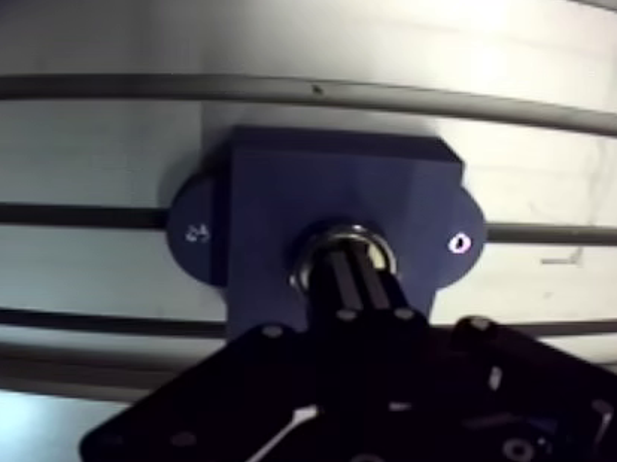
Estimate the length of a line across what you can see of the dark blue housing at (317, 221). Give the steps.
Real size ≈ 11.4 cm
Endpoints: (168, 239), (477, 203)
Size in pixels = √((477 − 168)² + (239 − 203)²) = 311 px
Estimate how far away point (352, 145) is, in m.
0.181
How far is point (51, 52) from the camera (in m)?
0.181
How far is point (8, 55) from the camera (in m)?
0.181
